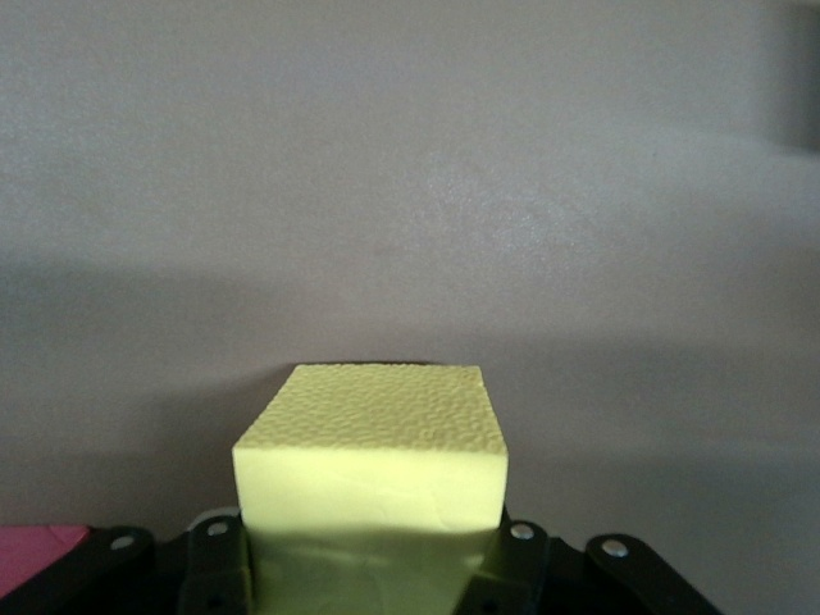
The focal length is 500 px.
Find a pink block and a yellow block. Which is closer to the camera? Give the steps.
Pink block: at (30, 547), depth ~ 14.8 cm
Yellow block: at (372, 468), depth ~ 11.0 cm
Depths: 11.0 < 14.8
Answer: yellow block
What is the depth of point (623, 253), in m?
0.192
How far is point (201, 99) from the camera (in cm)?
15.6
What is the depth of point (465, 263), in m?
0.180
